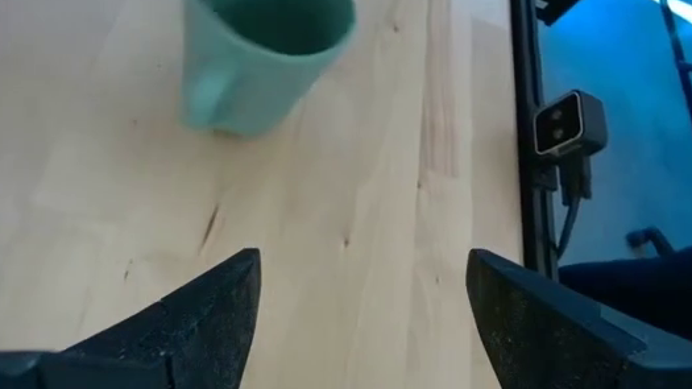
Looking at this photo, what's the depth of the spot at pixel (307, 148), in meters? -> Depth: 0.31 m.
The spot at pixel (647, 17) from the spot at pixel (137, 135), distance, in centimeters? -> Straight line: 255 cm.
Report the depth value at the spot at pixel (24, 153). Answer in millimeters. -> Its depth is about 237 mm.
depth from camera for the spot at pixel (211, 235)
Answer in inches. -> It's 10 in away.
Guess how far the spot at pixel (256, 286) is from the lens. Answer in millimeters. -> 99 mm or so.
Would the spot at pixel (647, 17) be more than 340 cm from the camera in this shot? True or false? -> false
